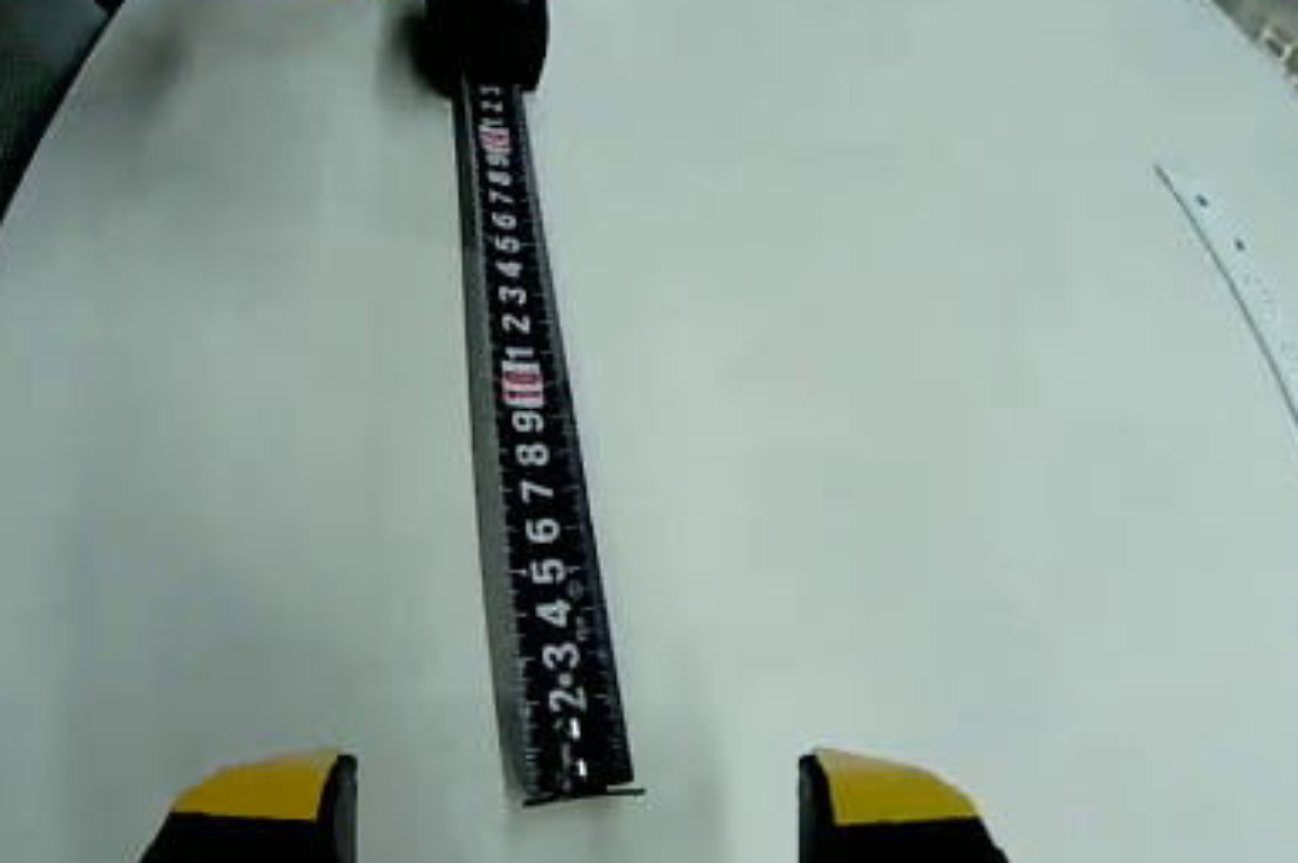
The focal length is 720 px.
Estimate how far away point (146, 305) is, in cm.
20.6
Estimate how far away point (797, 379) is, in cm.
20.0
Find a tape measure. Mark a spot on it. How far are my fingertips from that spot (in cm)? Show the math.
Where the fingertips would meet: at (574, 753), depth ≈ 12.5 cm
Tape measure: at (561, 696), depth ≈ 14.5 cm
Forward = object depth - fingertip depth = 14.5 - 12.5 = 2.0 cm
Right of the fingertips ≈ -0.2 cm
Down from the fingertips ≈ -0.4 cm
Straight-line distance = √(forward² + right² + down²) = √(2.0² + (-0.2)² + (-0.4)²) = 2.0 cm
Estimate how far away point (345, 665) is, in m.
0.159
